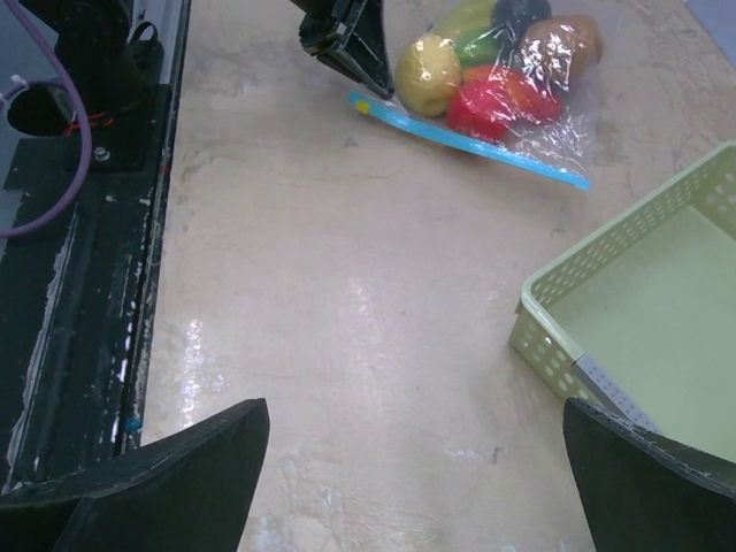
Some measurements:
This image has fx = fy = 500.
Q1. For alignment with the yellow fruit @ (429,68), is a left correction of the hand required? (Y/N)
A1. N

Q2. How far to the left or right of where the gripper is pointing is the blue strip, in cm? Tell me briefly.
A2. Approximately 2.4 cm to the right.

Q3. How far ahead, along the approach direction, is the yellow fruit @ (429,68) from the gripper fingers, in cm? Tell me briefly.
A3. 43.5 cm.

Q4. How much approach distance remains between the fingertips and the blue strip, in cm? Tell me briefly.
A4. 37.8 cm ahead.

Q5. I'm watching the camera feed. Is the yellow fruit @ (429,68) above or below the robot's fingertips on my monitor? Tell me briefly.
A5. In the picture, the yellow fruit @ (429,68) is above the robot's fingertips.

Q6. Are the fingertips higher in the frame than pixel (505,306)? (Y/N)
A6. N.

